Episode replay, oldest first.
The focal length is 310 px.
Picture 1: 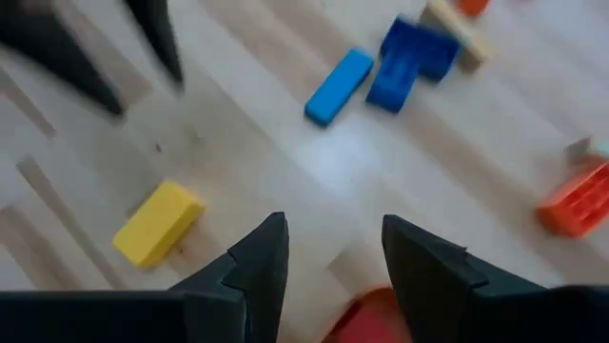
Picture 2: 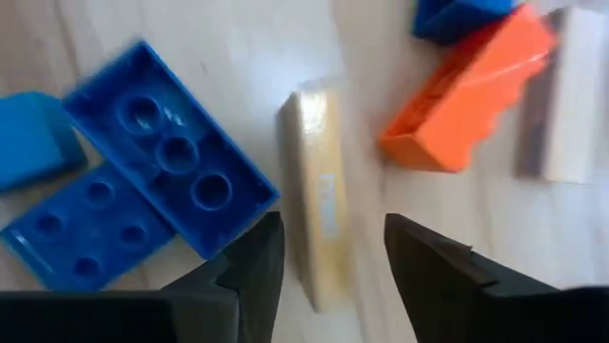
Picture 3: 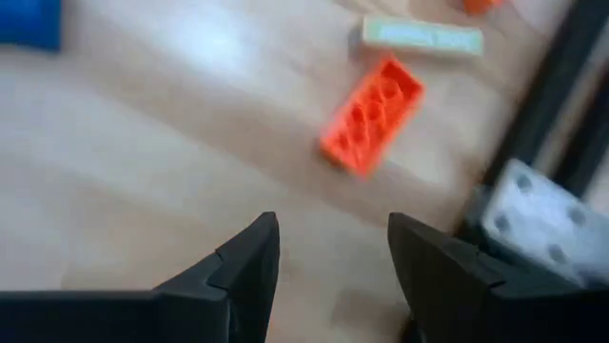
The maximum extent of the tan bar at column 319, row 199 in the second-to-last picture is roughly 77 mm.
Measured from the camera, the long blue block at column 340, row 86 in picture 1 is 271 mm away.
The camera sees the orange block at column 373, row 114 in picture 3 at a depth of 184 mm.
